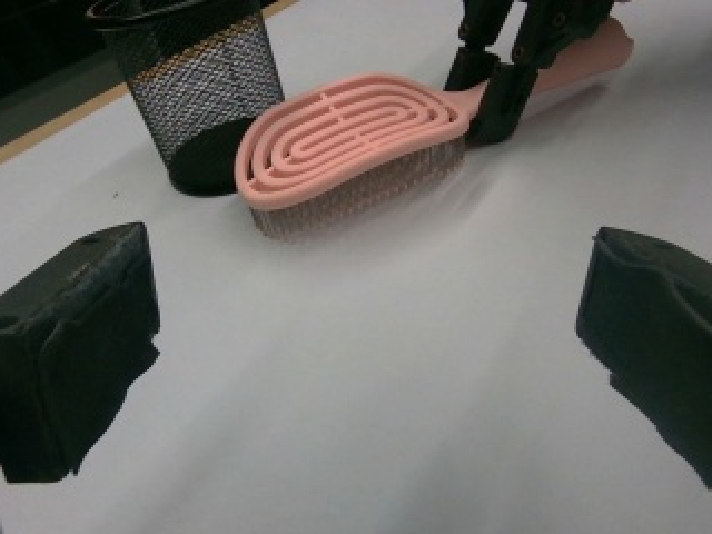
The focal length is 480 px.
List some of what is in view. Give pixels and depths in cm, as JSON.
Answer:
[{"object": "cup", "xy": [190, 90], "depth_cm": 23.7}, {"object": "brush", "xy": [352, 127], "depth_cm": 23.6}]

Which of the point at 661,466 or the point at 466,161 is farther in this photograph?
the point at 466,161

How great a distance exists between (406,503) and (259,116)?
0.21 metres

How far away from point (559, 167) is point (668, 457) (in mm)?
150

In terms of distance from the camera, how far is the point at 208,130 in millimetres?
253

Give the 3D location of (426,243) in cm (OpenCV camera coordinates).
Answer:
(3.2, -1.1, 22.3)

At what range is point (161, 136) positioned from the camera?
0.26 meters

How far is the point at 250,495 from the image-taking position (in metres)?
0.15

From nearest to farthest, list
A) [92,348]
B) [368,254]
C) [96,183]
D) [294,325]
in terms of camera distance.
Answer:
1. [92,348]
2. [294,325]
3. [368,254]
4. [96,183]

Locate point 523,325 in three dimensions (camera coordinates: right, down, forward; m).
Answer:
(0.062, 0.022, 0.182)

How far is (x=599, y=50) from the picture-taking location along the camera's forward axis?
26.5 cm

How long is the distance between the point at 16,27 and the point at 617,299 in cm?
196.7

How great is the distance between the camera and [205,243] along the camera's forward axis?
0.816 ft

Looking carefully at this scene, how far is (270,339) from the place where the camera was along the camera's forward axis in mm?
195

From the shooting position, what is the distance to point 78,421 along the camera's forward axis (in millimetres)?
69

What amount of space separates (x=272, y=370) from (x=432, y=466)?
69mm

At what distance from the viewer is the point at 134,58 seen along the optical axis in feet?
0.74

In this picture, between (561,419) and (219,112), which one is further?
(219,112)
